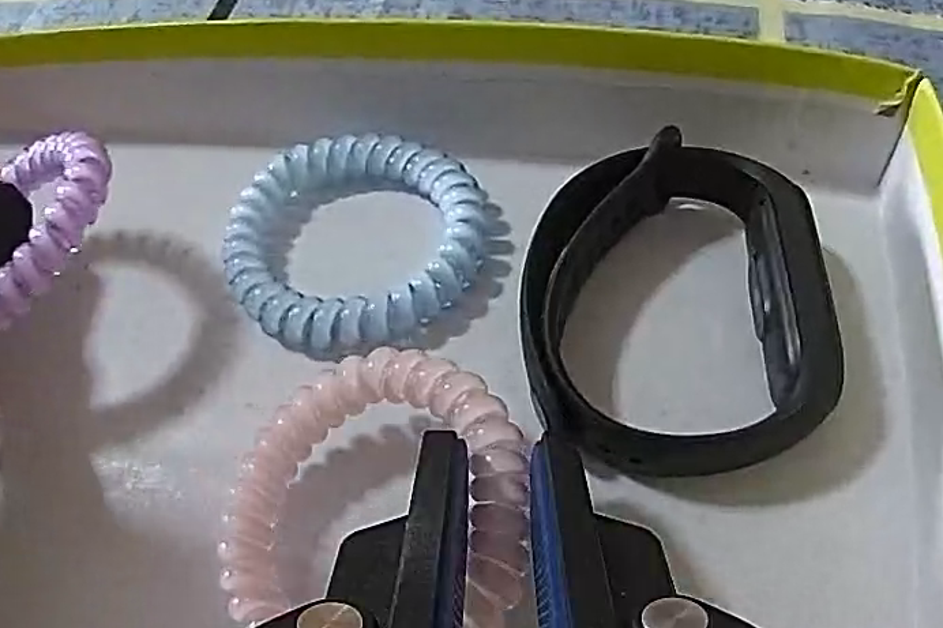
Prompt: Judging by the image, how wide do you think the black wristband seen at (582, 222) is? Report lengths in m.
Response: 0.053 m.

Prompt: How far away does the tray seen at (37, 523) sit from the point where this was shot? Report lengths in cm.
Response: 13.6 cm.

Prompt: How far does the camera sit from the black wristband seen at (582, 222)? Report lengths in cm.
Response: 14.9 cm.

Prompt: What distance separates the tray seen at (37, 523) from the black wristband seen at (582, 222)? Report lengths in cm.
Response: 11.7 cm.

